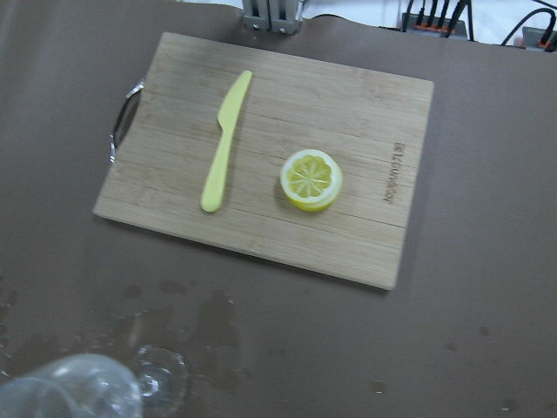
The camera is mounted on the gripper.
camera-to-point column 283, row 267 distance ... 42 cm
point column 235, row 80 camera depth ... 47 cm
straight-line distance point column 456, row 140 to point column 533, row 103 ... 10 cm
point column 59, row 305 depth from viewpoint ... 43 cm
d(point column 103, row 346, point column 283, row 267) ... 20 cm
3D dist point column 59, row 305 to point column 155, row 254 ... 11 cm
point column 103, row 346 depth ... 41 cm
